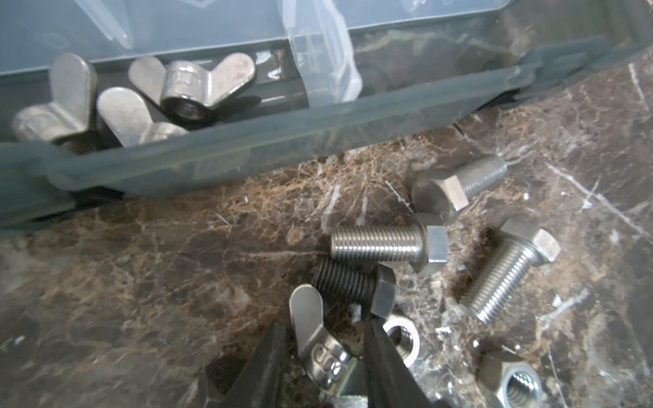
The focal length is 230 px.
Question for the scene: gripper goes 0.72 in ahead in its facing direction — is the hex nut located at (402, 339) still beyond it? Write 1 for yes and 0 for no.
0
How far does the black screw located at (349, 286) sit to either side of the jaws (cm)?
Right by 1.1 cm
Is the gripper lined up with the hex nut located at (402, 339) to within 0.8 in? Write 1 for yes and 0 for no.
0
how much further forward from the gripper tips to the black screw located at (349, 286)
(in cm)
0.9 cm
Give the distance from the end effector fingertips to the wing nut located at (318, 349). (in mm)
6 mm
